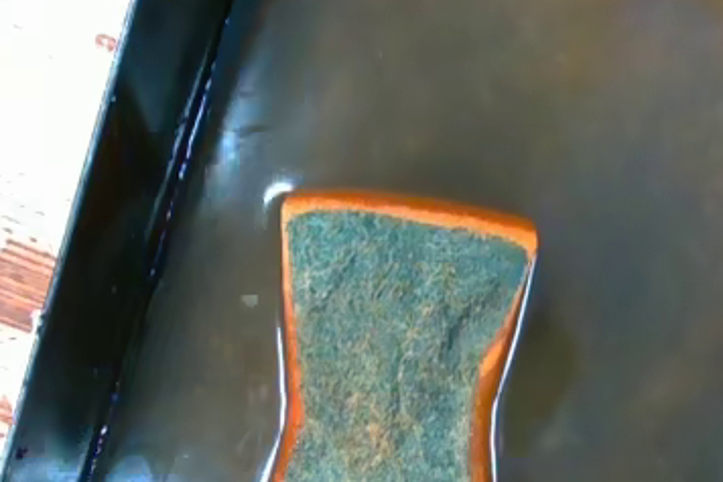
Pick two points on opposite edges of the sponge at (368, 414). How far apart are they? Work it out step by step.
Real size ≈ 4.2 cm
Edge pixels: (284, 406), (492, 428)
Size in the image = √((492 − 284)² + (428 − 406)²) = 209 px
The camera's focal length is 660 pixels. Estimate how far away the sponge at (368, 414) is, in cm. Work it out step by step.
Distance from the camera = focal length × real size ÷ size in the image = 660 × 4.2 ÷ 209 = 13.3 cm
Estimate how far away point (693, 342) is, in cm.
16.3
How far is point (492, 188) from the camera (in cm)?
15.7
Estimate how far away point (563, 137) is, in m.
0.16
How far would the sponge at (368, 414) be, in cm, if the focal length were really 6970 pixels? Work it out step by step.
Distance from the camera = focal length × real size ÷ size in the image = 6970 × 4.2 ÷ 209 = 140.1 cm
